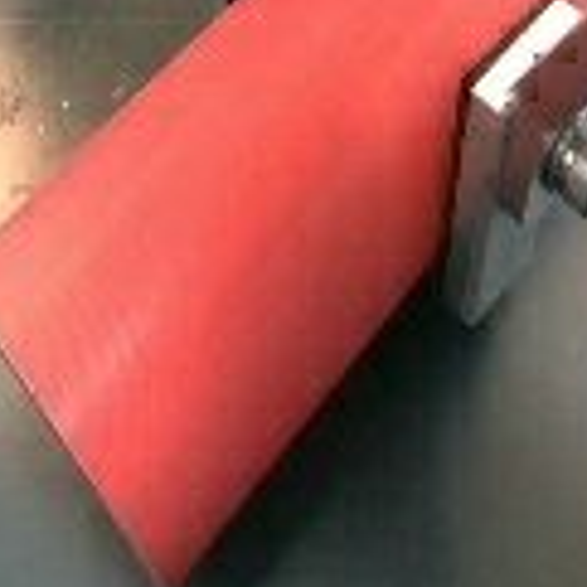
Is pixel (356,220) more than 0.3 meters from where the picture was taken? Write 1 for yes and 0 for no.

0

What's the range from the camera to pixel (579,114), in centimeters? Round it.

~11 centimeters

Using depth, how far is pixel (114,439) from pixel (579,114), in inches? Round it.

~3 inches

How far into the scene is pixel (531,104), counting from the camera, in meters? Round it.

~0.11 meters

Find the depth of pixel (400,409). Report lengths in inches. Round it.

~6 inches

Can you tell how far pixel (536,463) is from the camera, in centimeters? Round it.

~13 centimeters

